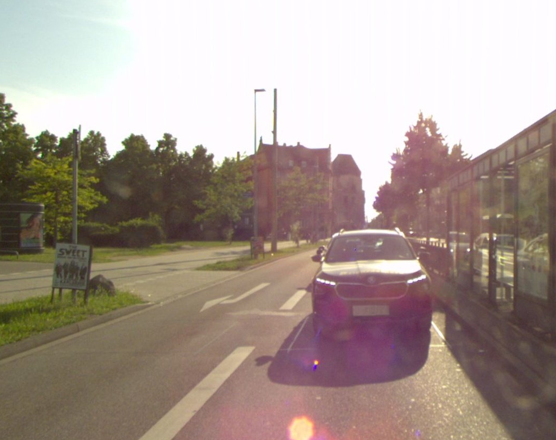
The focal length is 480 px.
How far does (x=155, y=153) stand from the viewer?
203ft

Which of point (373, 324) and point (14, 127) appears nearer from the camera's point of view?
point (373, 324)

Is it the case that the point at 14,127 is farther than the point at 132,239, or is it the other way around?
the point at 14,127

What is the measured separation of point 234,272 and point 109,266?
491 cm

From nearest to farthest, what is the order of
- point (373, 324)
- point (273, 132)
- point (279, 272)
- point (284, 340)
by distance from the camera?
point (373, 324)
point (284, 340)
point (279, 272)
point (273, 132)

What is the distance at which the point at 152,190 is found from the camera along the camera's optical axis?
190 feet

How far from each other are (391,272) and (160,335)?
155 inches

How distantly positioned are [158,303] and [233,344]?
16.5 ft

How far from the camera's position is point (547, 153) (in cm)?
505

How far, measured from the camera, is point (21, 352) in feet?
23.7

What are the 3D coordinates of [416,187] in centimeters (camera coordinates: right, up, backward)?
(581, 132, -1903)

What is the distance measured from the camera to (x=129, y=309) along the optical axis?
426 inches

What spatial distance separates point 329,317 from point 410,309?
3.61 feet

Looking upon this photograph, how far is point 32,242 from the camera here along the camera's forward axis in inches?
1057

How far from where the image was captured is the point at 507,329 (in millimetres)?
6288

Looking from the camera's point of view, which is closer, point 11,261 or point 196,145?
point 11,261

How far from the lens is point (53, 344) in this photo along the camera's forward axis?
7753 mm

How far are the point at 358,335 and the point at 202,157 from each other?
6028cm

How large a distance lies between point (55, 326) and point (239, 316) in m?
3.10

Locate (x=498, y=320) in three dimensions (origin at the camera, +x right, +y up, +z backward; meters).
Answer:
(3.53, -1.59, -7.06)

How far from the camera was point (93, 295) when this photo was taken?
11.5 metres

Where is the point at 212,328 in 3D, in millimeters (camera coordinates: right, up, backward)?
(-1010, -1886, -8636)

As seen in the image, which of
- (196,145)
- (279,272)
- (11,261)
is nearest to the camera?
(279,272)
